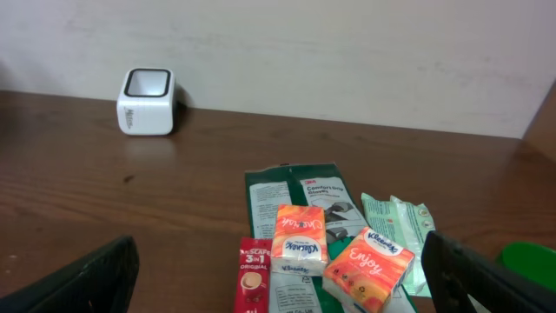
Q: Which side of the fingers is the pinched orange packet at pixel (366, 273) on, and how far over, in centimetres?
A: Right: 7.6 cm
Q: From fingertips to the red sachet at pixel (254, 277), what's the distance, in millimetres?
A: ~178 mm
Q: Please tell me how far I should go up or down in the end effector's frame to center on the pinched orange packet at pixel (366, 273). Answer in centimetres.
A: Down: 11.8 cm
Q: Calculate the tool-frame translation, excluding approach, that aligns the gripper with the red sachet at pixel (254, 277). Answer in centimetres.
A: Left: 2.0 cm; down: 13.5 cm
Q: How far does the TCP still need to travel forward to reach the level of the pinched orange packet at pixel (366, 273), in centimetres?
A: ~10.3 cm
